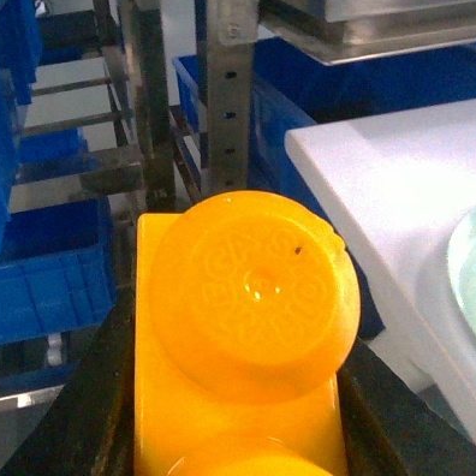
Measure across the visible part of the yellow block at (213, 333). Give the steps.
Physical size ≈ 3.2 cm
Endpoints: (136, 333), (355, 333)
Apparent size = 355 - 136 = 219 px
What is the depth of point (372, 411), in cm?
6.4
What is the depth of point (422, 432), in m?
0.063
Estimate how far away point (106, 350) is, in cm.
7.2
